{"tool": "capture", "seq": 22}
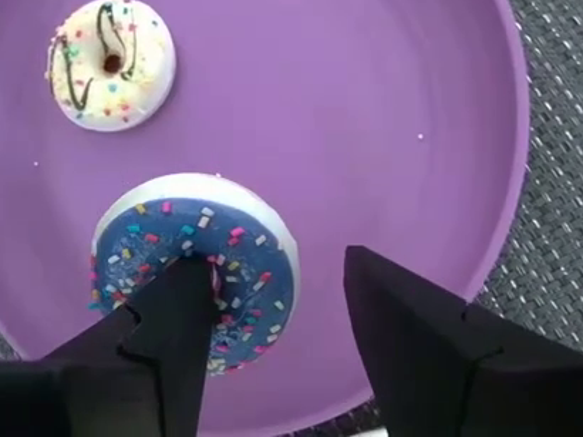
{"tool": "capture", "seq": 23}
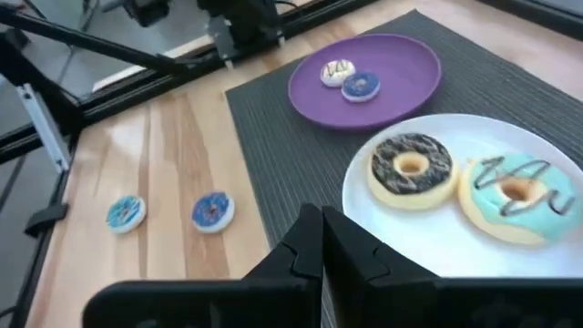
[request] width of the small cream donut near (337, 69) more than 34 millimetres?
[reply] yep
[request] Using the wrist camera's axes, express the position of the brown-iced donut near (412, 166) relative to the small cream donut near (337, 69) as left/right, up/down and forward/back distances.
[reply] right by 49 millimetres / down by 137 millimetres / back by 141 millimetres
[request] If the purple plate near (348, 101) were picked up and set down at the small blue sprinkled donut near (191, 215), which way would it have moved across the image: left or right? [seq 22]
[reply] left
